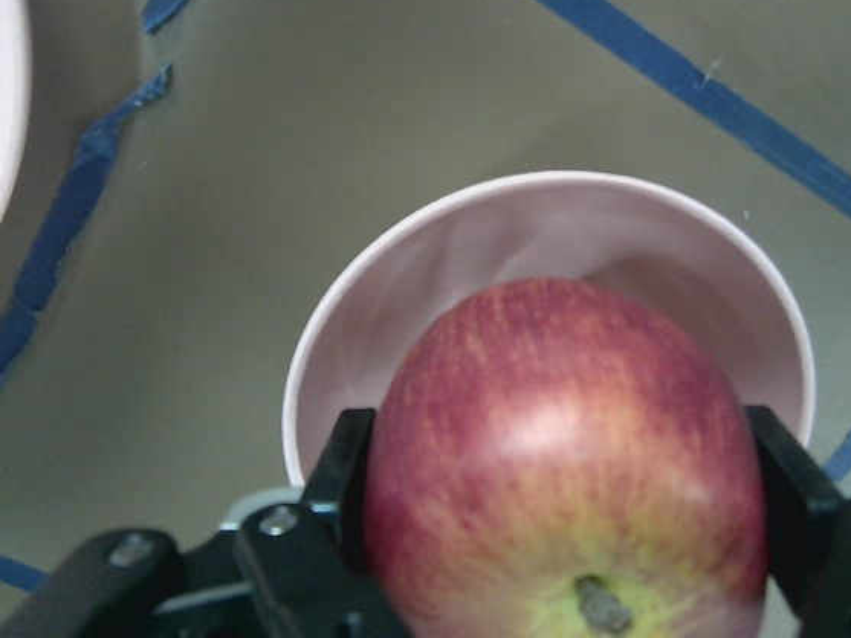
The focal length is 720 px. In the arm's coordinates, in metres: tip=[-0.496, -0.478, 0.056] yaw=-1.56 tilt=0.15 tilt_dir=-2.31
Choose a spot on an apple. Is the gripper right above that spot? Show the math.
Apple: at (566, 489)
Going straight down, the gripper lands at: (553, 442)
Gap right in the picture ~ -0.006 m
Gap up in the picture ~ 0.021 m (measured in the arm's xy plane; from this camera angle, the point appears below the landing spot)
Picture right, in the arm's axes = (cos(yaw), sin(yaw)) = (cos(-1.56), sin(-1.56)) = (0.011, -1.000)
Picture up, in the arm's axes = (-sin(yaw), cos(yaw)) = (1.000, 0.011)
Move = gap right * picture right + gap up * picture up = -0.006 * (0.011, -1.000) + 0.021 * (1.000, 0.011) = (0.021, 0.006) m
Goal = tip + move = (-0.496, -0.478) + (0.021, 0.006) = (-0.475, -0.472) m
Length of the move = sqrt(0.021**2 + 0.006**2) = 0.022 m
Lined up (within 0.02 m)? 0.022 >= 0.02, so no
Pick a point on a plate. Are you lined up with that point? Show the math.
Plate: at (16, 31)
Going straight down, the gripper lands at: (553, 442)
Gap right in the picture ~ -0.109 m
Gap up in the picture ~ 0.090 m
Picture right, in the arm's axes = (cos(yaw), sin(yaw)) = (cos(-1.56), sin(-1.56)) = (0.011, -1.000)
Picture up, in the arm's axes = (-sin(yaw), cos(yaw)) = (1.000, 0.011)
Move = gap right * picture right + gap up * picture up = -0.109 * (0.011, -1.000) + 0.090 * (1.000, 0.011) = (0.089, 0.110) m
Goal = tip + move = (-0.496, -0.478) + (0.089, 0.110) = (-0.407, -0.368) m
Length of the move = sqrt(0.089**2 + 0.110**2) = 0.141 m
Lined up (within 0.02 m)? 0.141 >= 0.02, so no
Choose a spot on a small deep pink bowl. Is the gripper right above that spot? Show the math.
Small deep pink bowl: at (627, 234)
Going straight down, the gripper lands at: (553, 442)
Gap right in the picture ~ 0.028 m
Gap up in the picture ~ 0.034 m
Picture right, in the arm's axes = (cos(yaw), sin(yaw)) = (cos(-1.56), sin(-1.56)) = (0.011, -1.000)
Picture up, in the arm's axes = (-sin(yaw), cos(yaw)) = (1.000, 0.011)
Move = gap right * picture right + gap up * picture up = 0.028 * (0.011, -1.000) + 0.034 * (1.000, 0.011) = (0.034, -0.028) m
Goal = tip + move = (-0.496, -0.478) + (0.034, -0.028) = (-0.462, -0.506) m
Length of the move = sqrt(0.034**2 + (-0.028)**2) = 0.044 m
Lined up (within 0.02 m)? 0.044 >= 0.02, so no
